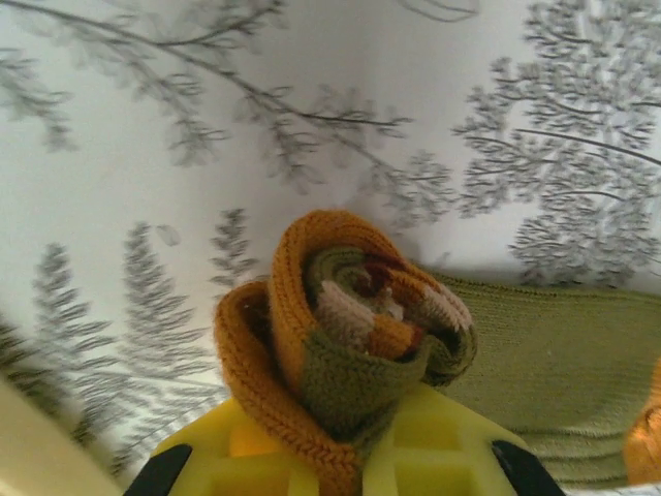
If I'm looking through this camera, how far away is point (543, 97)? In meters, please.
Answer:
approximately 0.087 m
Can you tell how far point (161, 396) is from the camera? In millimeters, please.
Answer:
approximately 107 mm
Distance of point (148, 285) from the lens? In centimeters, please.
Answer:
approximately 9.1 cm
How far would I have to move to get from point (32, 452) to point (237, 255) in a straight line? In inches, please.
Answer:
approximately 2.5 in
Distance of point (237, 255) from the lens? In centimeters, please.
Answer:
approximately 9.1 cm
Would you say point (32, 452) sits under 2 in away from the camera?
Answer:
no
